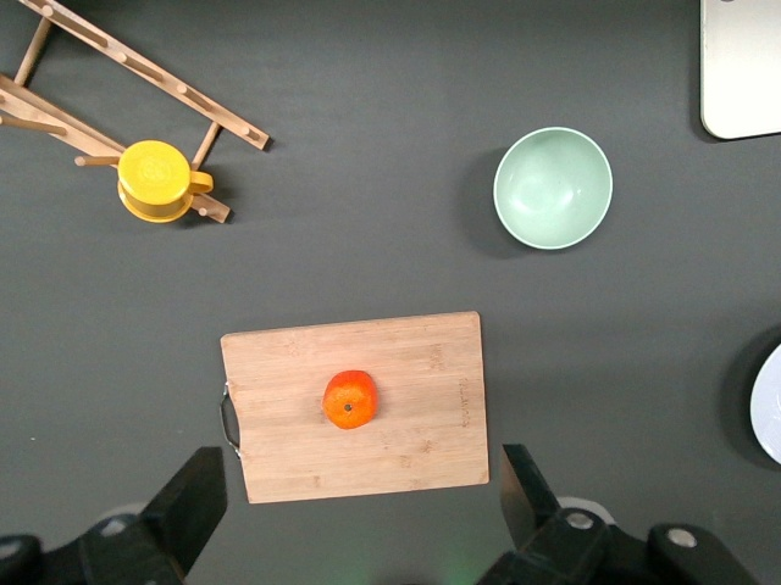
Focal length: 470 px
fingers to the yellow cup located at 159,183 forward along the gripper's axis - 0.325 metres
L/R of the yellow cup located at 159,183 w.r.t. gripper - left
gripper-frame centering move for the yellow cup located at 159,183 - left by 0.228 metres, then up by 0.150 metres
